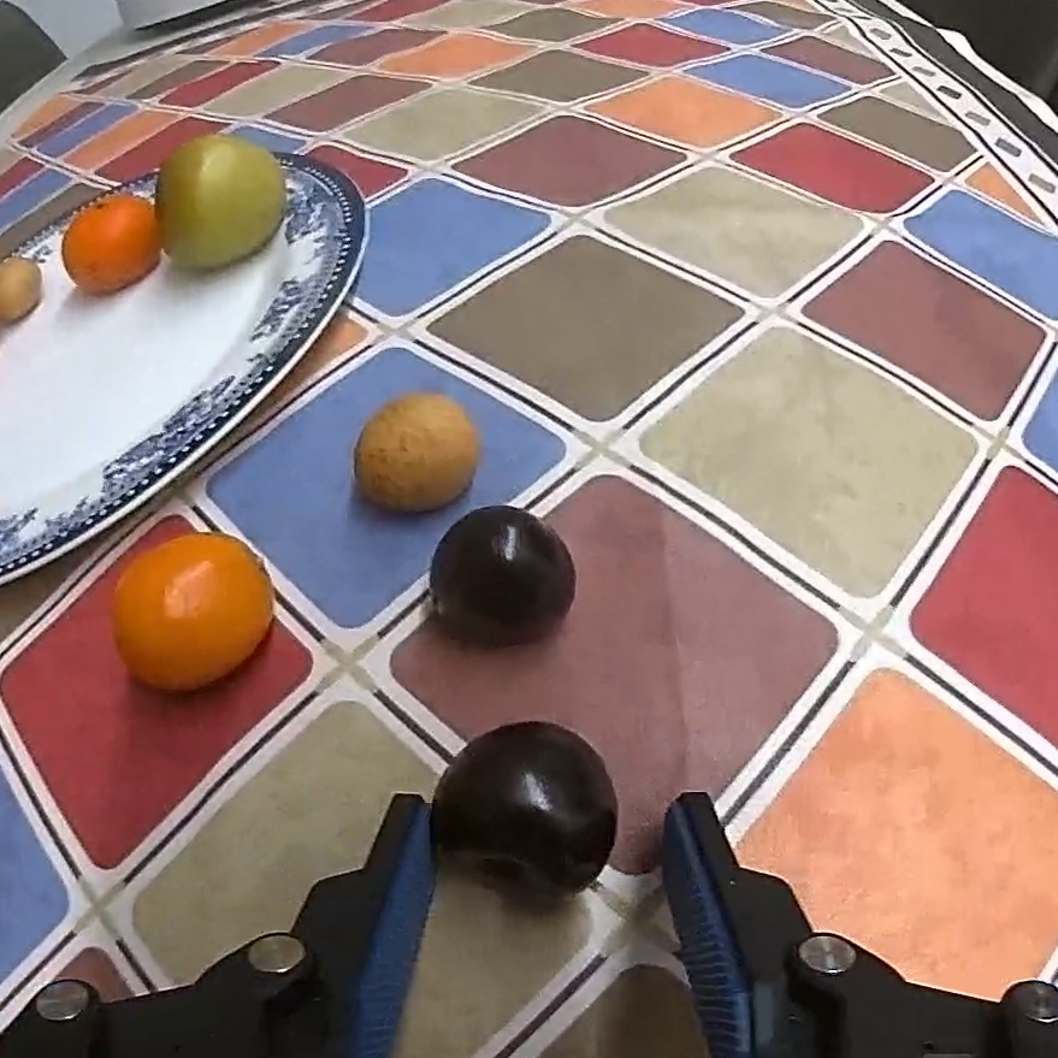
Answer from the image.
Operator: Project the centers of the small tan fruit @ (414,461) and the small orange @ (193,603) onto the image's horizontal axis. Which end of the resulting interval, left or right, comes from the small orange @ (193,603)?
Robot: left
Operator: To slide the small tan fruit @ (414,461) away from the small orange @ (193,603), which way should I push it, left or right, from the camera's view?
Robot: right
